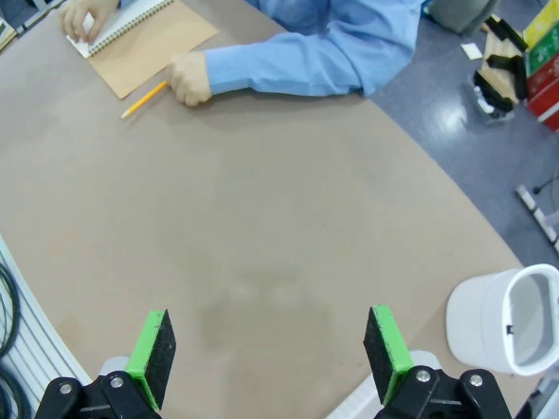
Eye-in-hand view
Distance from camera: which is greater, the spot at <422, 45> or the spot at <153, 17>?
The spot at <422, 45>
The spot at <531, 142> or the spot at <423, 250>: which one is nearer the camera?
The spot at <423, 250>
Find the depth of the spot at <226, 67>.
17.8 inches
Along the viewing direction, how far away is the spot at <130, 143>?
18.9 inches
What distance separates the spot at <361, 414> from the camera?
13.1 inches
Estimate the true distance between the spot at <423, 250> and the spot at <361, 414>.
9.7 inches
